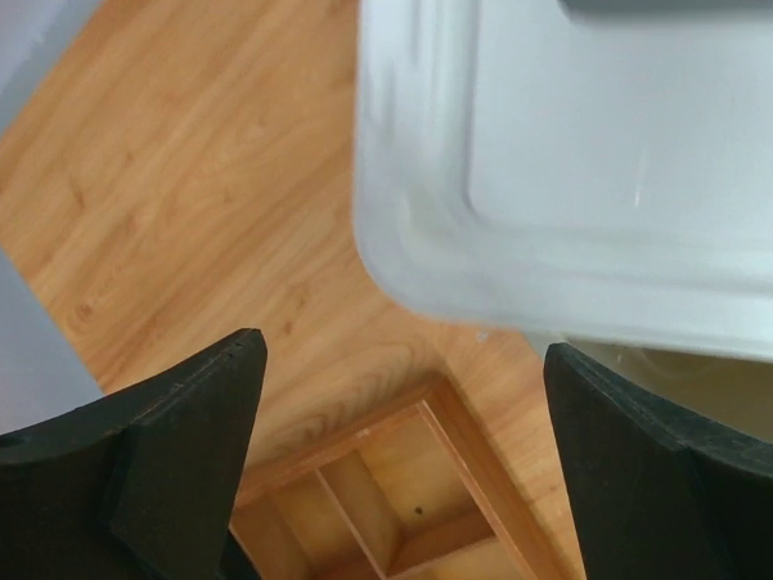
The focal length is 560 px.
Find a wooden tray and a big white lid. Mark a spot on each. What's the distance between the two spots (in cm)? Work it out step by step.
Wooden tray: at (392, 503), depth ≈ 38.3 cm
Big white lid: at (646, 180), depth ≈ 16.4 cm
Gap across the image ≈ 20.2 cm
Depth gap = 38.3 − 16.4 = 21.9 cm
Total distance = √(gap across the image² + depth gap²) = √(20.2² + 21.9²) = 29.8 cm
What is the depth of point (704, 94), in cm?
15.6
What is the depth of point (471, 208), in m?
0.18
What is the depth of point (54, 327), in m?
0.48
